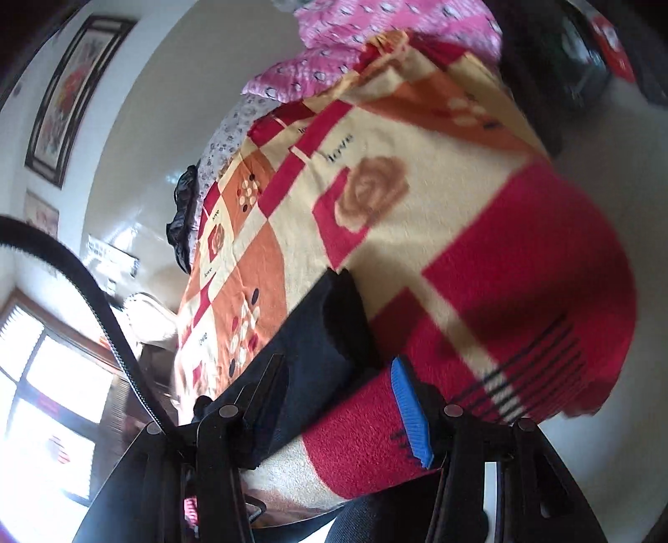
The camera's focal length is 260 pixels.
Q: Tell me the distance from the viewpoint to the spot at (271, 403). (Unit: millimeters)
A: 85 mm
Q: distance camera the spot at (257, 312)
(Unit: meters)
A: 0.395 m
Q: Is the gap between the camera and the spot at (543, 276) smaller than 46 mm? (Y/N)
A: N
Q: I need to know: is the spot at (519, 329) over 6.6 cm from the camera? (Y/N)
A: Y
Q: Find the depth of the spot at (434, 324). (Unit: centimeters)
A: 13.7 cm
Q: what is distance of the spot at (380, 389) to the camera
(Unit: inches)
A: 5.9 in
